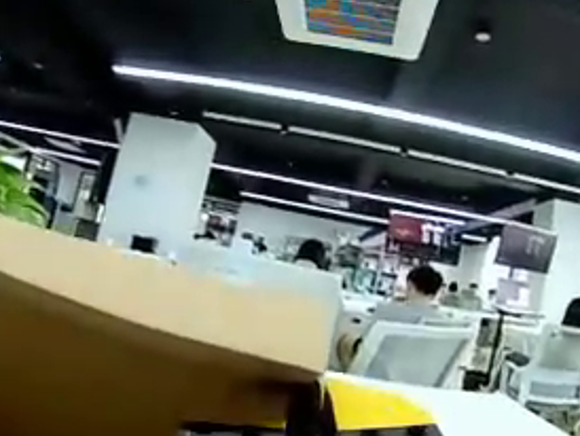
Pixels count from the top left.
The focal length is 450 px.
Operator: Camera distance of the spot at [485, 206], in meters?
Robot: Depth: 4.738 meters.
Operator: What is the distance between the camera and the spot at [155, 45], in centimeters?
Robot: Estimated at 358.0 centimeters.
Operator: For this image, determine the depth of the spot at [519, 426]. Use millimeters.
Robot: About 729 millimeters from the camera.
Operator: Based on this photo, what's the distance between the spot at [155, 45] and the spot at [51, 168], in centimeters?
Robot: Just about 204.5 centimeters.
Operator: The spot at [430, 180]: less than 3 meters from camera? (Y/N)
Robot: N
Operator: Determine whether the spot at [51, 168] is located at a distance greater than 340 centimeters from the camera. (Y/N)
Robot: Y
